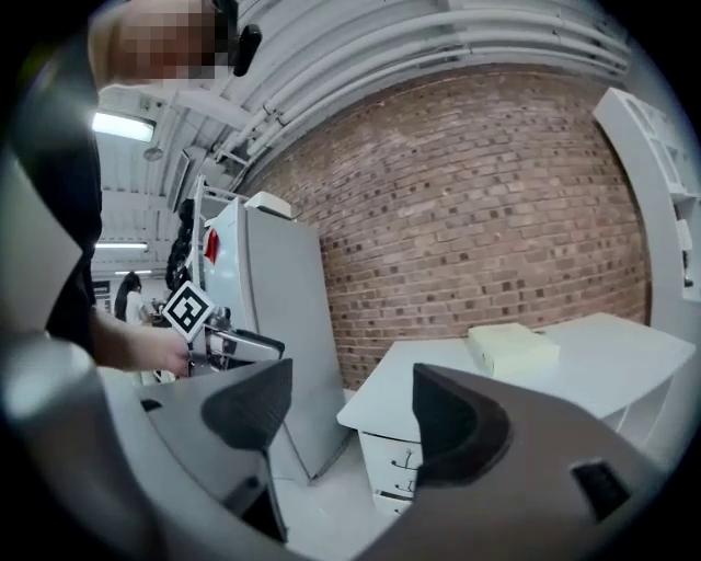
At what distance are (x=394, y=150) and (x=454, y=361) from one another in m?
1.16

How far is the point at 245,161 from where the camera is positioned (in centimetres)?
132.2

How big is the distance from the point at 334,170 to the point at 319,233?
48.2 cm

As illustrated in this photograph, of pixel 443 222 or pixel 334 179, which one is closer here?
pixel 443 222

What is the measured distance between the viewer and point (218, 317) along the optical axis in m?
0.22

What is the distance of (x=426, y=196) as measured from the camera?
78.5cm

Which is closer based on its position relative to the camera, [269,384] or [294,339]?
[269,384]

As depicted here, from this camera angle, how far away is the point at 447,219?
74.5 centimetres

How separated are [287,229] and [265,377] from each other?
2.850ft

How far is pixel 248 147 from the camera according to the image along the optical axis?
1.20 m

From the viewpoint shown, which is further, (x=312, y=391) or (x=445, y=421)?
(x=312, y=391)

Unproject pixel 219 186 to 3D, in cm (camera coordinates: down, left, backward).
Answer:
(-113.8, 159.5, -149.4)

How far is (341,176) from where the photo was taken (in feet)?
3.38

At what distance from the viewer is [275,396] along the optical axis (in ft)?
0.24

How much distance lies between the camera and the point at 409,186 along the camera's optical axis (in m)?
0.82

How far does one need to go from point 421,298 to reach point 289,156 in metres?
1.67

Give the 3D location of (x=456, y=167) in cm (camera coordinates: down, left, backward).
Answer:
(-61.5, -55.5, -69.3)

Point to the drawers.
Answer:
[395,468]
